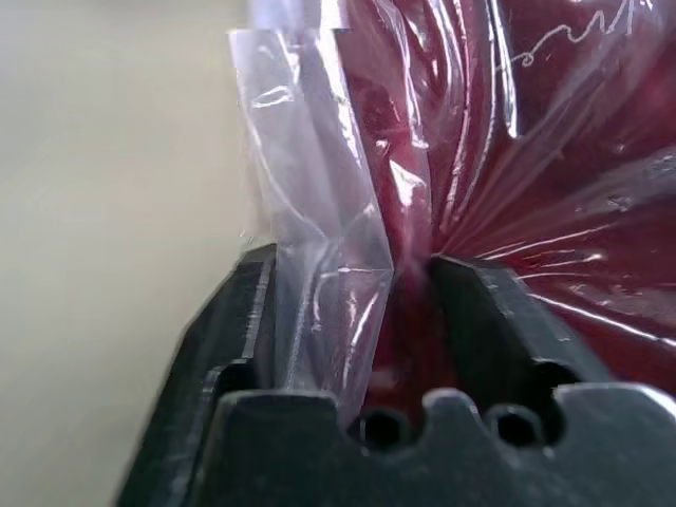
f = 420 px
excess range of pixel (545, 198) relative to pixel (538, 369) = 4.5cm.
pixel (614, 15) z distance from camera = 11.1cm.
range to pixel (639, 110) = 10.8cm.
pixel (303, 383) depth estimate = 9.0cm.
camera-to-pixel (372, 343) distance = 9.4cm.
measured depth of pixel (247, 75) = 10.7cm.
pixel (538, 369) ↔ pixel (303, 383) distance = 4.8cm.
